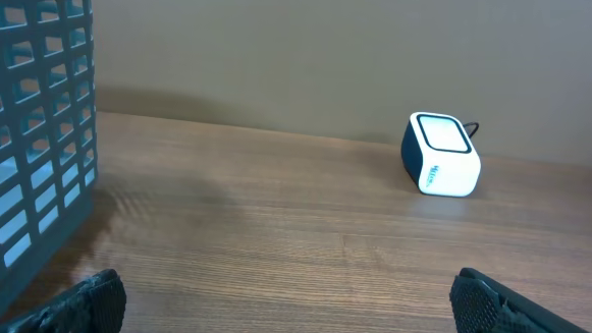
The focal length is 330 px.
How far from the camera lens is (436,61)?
574mm

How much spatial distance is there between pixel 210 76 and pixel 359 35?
0.871 feet

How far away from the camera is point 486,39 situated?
557mm

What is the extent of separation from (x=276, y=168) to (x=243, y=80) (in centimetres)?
19.0

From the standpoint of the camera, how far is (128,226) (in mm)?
346

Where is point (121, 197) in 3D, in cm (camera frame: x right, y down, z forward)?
(-20.7, 3.6, 38.8)

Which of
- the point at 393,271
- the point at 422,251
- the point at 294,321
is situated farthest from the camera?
the point at 422,251

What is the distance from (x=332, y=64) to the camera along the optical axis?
57.5cm

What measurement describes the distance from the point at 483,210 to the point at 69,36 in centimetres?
52.4

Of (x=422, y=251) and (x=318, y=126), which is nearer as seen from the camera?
(x=422, y=251)

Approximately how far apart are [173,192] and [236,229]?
10.4 centimetres

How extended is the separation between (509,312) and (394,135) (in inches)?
23.43

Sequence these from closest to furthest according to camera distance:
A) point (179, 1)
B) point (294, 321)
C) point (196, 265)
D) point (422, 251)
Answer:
point (294, 321) → point (196, 265) → point (422, 251) → point (179, 1)

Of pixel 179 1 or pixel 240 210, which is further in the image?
pixel 179 1

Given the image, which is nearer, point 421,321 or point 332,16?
point 421,321

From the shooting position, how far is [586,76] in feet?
1.933

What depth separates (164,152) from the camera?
1.625ft

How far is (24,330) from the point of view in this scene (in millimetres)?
61

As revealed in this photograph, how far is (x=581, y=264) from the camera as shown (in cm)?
39.6

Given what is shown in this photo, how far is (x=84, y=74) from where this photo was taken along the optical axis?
0.952ft

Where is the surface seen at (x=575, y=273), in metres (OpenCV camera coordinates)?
(0.321, 0.123, 0.380)

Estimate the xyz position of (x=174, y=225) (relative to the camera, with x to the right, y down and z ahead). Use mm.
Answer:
(-132, 65, 358)

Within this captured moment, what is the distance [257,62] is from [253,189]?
0.249 meters
